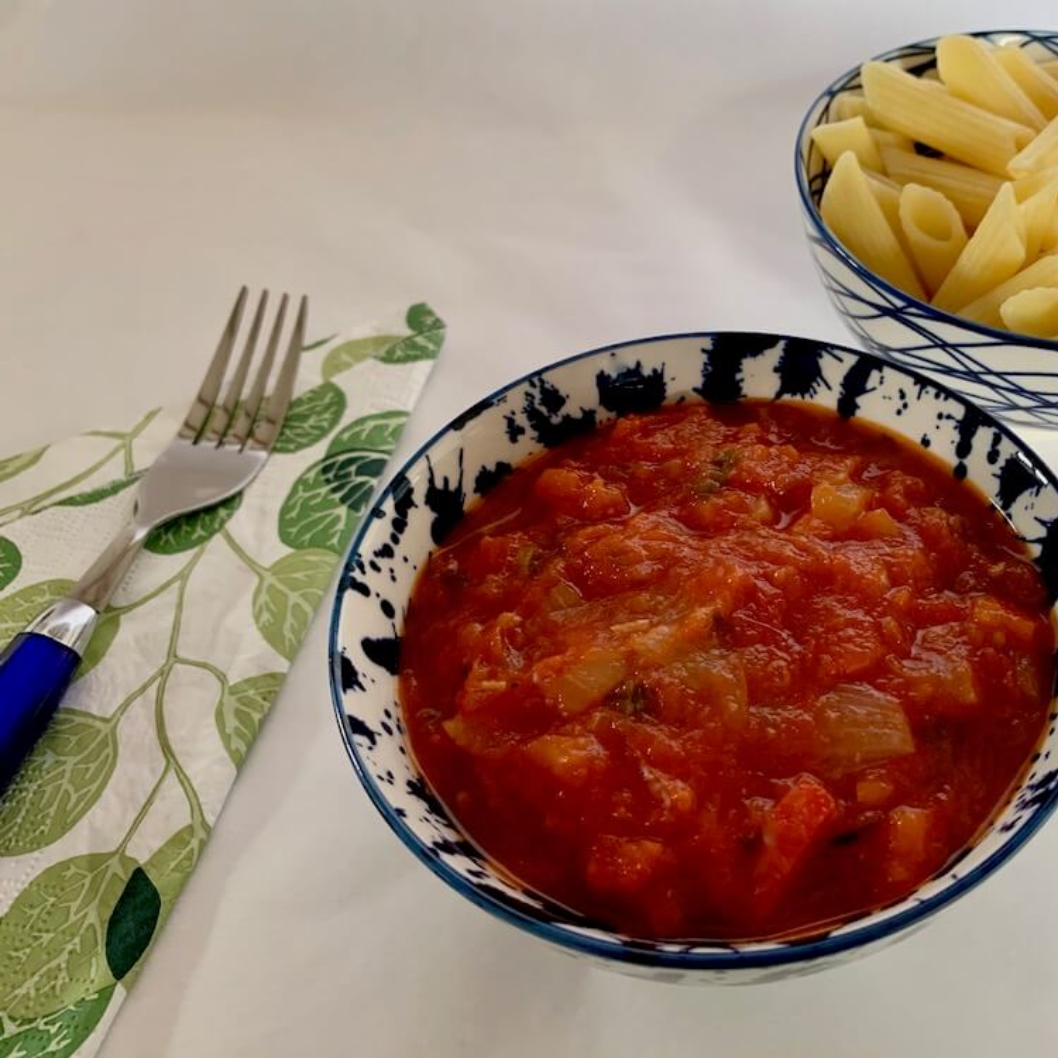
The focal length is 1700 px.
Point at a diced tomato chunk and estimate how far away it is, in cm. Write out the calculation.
Pixel: (792, 837)
Edges: (758, 909), (817, 780)
Size in pixels = sqrt((817 - 758)^2 + (909 - 780)^2) = 142 px
Real size: about 2.1 cm
Distance = focal length * real size / size in pixels = 1700 * 2.1 / 142 = 25.1 cm
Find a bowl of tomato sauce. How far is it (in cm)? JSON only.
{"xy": [718, 653], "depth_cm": 27.6}
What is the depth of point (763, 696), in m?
0.273
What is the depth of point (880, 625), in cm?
28.2
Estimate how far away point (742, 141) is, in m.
0.483
